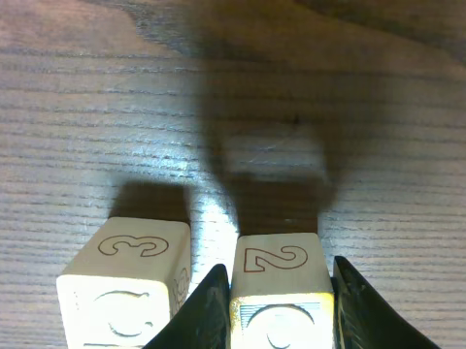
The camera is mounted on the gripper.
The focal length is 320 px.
Up/down to aim the jaws at the block at (123, 281) (camera frame)	Up.
left or right from the jaws to the block at (123, 281)	Left.
